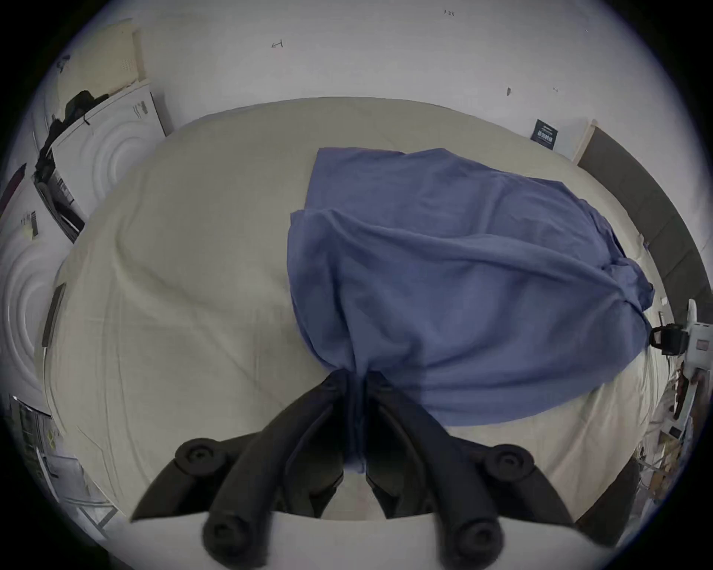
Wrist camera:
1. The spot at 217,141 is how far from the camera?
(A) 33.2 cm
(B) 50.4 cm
(A) 33.2 cm
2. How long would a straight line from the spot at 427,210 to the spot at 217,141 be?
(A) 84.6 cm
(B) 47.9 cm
(B) 47.9 cm
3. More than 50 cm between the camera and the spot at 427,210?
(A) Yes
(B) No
(B) No
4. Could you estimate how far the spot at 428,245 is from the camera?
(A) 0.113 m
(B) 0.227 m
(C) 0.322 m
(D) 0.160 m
(D) 0.160 m
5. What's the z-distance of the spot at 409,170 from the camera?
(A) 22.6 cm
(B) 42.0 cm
(A) 22.6 cm
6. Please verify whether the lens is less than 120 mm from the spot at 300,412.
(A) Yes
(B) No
(A) Yes
